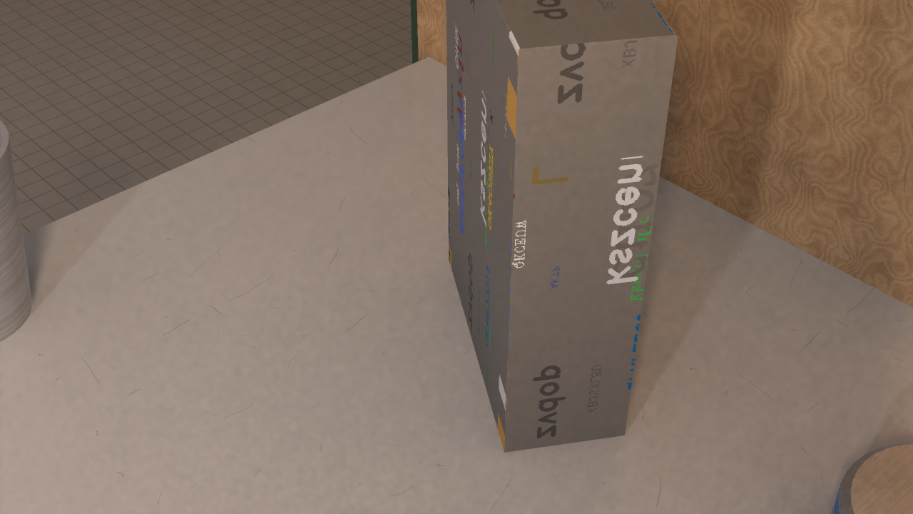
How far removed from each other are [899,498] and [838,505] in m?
0.03

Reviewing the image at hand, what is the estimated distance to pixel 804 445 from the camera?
20.80 inches

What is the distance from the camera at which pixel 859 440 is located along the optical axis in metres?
0.53

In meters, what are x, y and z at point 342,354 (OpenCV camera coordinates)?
(-0.060, 0.051, 0.579)

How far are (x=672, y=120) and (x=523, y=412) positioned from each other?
0.25 metres

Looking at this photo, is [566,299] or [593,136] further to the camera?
[566,299]

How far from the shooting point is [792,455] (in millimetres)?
523

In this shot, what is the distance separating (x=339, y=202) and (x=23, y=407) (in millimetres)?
227

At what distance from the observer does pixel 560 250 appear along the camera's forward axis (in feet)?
1.49

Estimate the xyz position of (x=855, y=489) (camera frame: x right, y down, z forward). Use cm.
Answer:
(16.8, 9.8, 46.2)

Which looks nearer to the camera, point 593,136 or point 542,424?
point 593,136

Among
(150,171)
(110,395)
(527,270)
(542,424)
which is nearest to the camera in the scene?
(527,270)

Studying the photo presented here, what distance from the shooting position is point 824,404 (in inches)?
21.63

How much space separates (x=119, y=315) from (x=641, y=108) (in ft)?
1.08

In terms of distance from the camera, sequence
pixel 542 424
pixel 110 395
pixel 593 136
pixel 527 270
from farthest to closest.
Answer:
pixel 110 395
pixel 542 424
pixel 527 270
pixel 593 136

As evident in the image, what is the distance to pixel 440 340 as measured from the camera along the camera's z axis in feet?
1.93

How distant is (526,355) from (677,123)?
25.1 centimetres

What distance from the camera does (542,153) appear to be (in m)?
0.42

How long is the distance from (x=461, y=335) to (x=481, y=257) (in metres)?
0.08

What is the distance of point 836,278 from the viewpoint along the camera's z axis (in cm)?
62.7

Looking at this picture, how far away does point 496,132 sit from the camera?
17.81 inches

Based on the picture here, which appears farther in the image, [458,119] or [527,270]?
[458,119]

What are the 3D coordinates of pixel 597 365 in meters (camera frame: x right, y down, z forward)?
(0.064, 0.049, 0.499)
